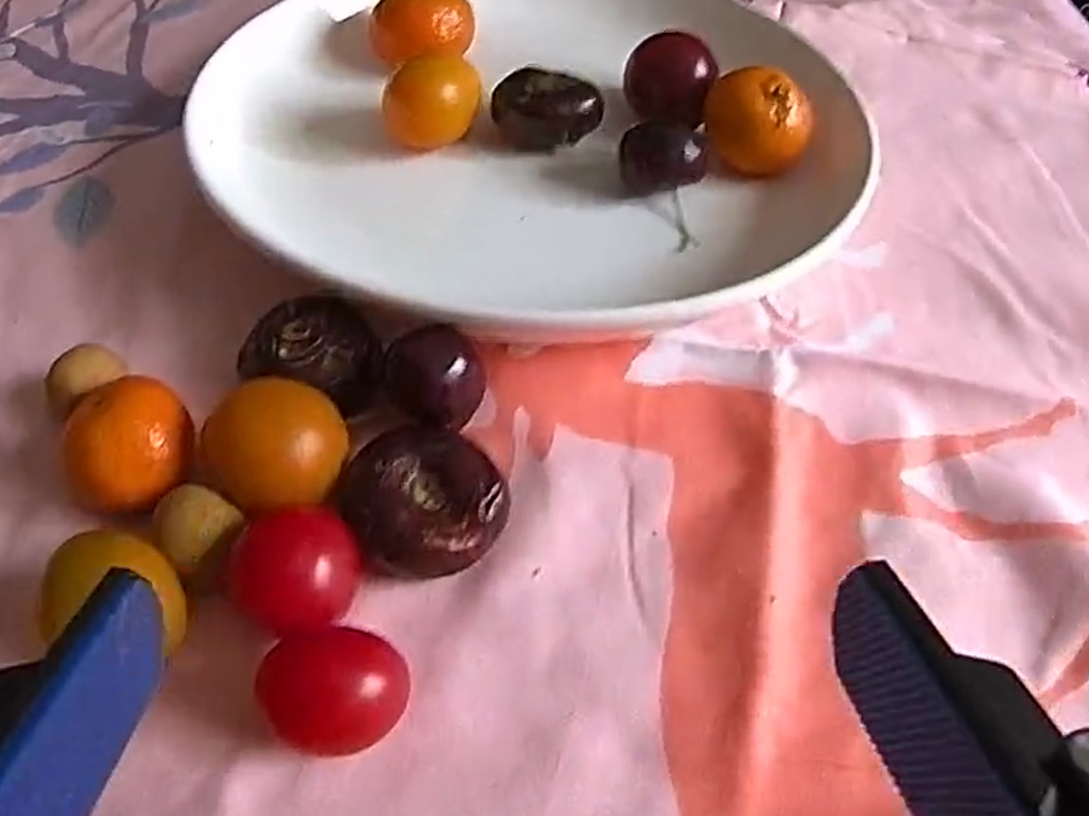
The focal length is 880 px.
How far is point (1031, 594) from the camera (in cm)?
19.8
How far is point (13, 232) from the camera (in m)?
0.301
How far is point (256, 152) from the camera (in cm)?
31.0
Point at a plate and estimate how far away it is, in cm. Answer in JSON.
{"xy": [481, 236], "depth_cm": 29.2}
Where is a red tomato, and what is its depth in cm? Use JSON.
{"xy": [339, 685], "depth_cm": 16.7}
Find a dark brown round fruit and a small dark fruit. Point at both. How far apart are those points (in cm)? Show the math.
Dark brown round fruit: pixel (425, 499), depth ≈ 20.6 cm
Small dark fruit: pixel (432, 371), depth ≈ 22.6 cm
Gap in the image plane ≈ 3.0 cm
Depth gap = 22.6 - 20.6 = 2.0 cm
Straight-line distance = sqrt(gap in the image plane^2 + depth gap^2) = sqrt(3.0^2 + 2.0^2) = 3.6 cm
